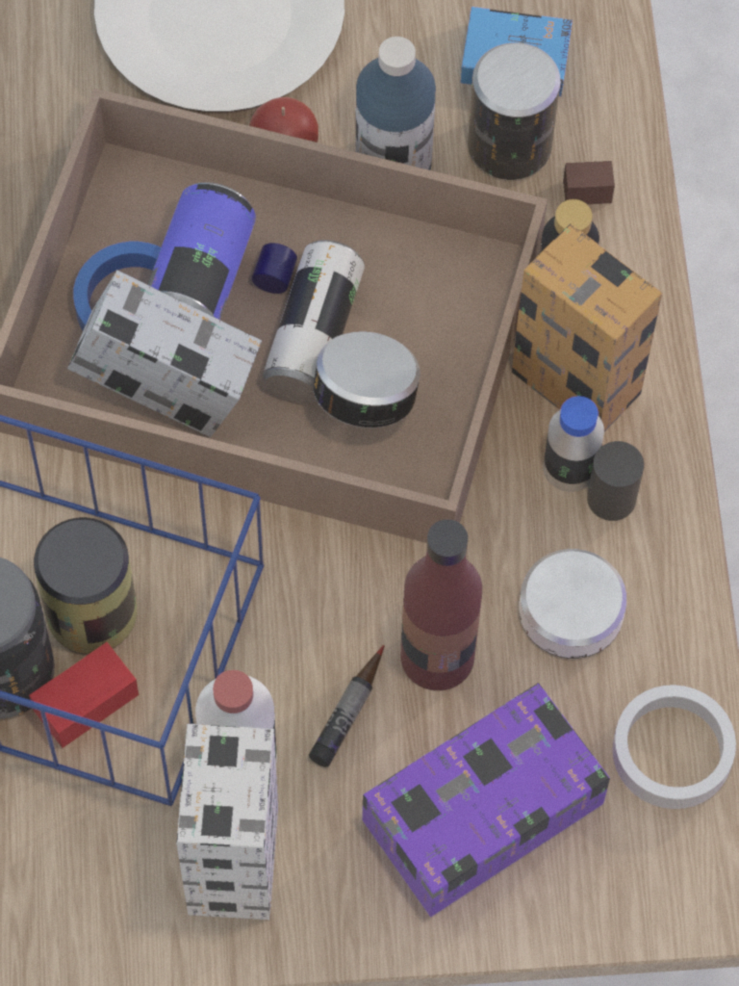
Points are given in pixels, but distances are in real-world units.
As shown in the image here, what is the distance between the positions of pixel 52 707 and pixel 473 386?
453 millimetres

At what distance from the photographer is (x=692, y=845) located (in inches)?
87.34

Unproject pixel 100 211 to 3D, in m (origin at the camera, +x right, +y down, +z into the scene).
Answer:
(-0.233, -0.244, 2.454)

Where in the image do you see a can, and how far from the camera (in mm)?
(86, 584), 2188 mm

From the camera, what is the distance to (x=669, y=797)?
221.0 cm

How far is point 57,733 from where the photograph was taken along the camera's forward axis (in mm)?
2222

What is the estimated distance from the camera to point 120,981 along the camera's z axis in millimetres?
2167

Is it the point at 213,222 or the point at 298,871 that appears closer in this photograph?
the point at 298,871

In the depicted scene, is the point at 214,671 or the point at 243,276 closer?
the point at 214,671

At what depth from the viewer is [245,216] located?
2.373 metres

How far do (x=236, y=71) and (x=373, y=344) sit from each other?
0.338m

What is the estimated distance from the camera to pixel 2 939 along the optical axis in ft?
7.154

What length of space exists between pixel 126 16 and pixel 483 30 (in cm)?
31.9

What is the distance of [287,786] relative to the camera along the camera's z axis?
2.236 meters

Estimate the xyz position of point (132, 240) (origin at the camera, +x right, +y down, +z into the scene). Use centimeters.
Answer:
(-20.4, -21.7, 244.3)

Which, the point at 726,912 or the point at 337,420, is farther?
the point at 337,420

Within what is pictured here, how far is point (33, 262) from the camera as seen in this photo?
2349 millimetres

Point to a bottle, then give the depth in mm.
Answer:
(441,610), 2136 mm

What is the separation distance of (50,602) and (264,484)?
21.5 cm
